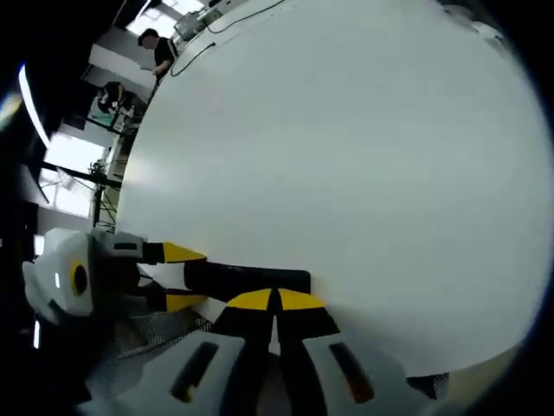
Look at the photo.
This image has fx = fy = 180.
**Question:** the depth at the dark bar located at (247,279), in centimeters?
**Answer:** 15.0

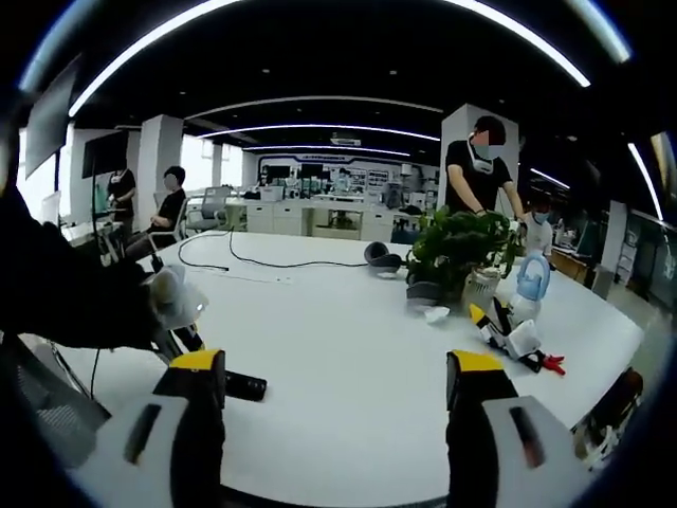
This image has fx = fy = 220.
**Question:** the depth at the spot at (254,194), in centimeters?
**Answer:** 313.4

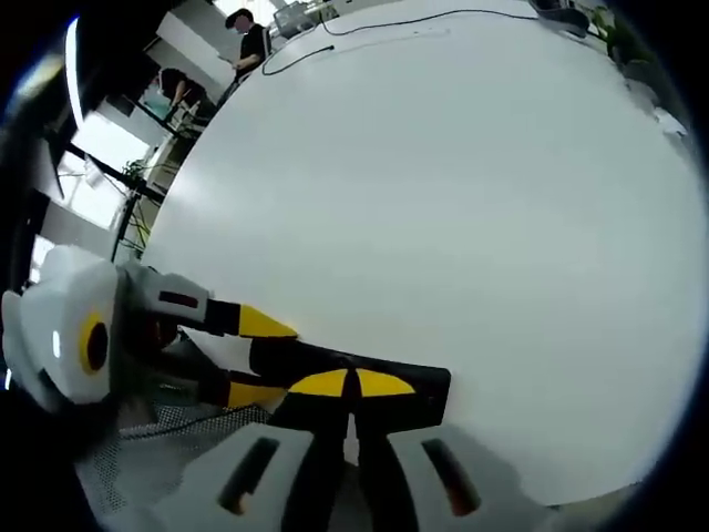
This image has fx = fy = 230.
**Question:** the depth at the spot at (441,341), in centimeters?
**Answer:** 12.7

